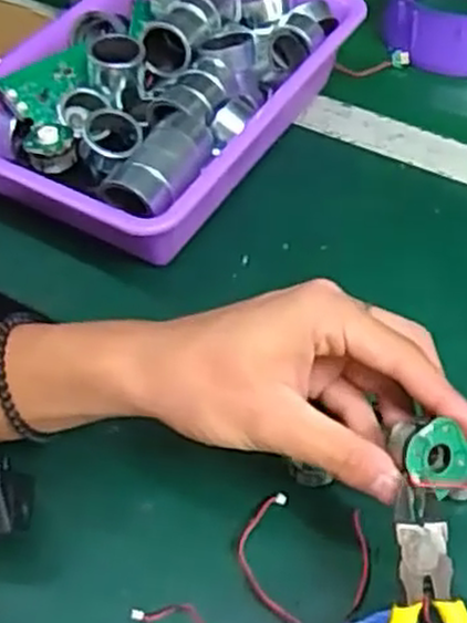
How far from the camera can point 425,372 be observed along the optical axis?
337mm

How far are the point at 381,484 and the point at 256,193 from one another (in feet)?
0.901

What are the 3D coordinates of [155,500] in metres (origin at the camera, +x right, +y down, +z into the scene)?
(-0.040, 0.097, 0.432)

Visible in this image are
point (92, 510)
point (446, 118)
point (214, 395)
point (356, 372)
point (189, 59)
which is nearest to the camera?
point (214, 395)

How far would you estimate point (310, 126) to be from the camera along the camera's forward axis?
0.596 metres

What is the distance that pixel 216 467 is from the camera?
437 mm

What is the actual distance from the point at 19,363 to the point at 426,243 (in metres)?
0.279

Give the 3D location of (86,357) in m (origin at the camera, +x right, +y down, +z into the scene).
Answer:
(-0.063, 0.020, 0.360)

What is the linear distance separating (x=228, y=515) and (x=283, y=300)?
13.0 cm

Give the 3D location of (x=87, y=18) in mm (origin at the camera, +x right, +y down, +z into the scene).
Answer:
(-103, -207, 564)

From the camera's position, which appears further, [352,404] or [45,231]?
[45,231]

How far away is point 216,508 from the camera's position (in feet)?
1.392

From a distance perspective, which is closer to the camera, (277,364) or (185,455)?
(277,364)

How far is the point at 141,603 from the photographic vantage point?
0.394 metres

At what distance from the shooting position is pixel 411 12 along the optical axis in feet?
2.004

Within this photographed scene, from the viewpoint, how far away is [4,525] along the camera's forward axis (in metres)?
0.389

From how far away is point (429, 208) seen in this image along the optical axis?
54.2cm

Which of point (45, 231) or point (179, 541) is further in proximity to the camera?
point (45, 231)

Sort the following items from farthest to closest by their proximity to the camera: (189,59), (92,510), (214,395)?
1. (189,59)
2. (92,510)
3. (214,395)

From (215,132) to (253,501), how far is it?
230mm

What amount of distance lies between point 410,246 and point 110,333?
0.775 feet

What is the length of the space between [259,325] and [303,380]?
3.0 centimetres

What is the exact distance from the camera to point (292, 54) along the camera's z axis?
0.561 metres
